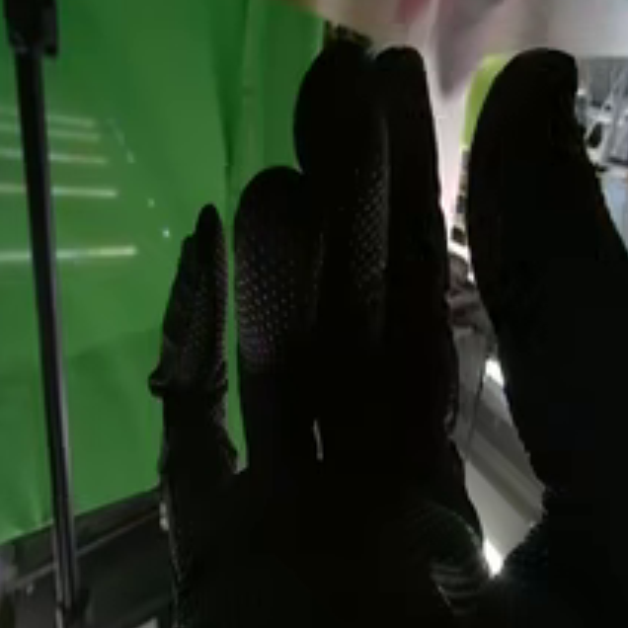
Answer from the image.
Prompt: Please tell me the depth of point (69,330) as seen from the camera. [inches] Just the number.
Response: 43.5

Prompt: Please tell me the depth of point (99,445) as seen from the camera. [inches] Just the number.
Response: 48.4

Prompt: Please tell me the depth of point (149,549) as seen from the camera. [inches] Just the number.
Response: 84.6

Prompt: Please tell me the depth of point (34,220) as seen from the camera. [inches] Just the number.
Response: 12.6

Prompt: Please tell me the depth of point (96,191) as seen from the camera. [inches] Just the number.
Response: 41.3

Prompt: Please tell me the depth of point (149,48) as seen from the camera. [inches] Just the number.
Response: 40.7

